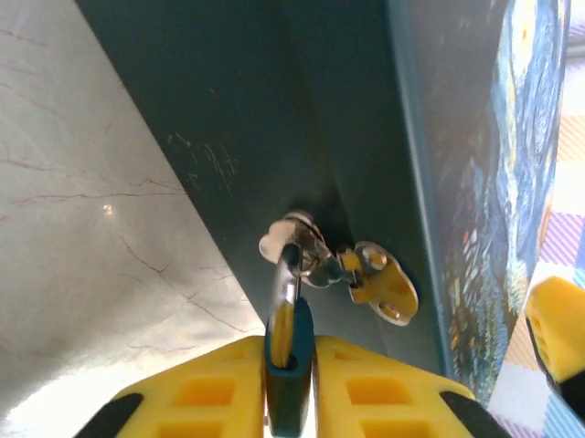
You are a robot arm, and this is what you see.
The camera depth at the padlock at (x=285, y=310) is 7 centimeters.
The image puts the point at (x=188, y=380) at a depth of 7 centimeters.
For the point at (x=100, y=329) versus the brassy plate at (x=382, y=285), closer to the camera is the brassy plate at (x=382, y=285).
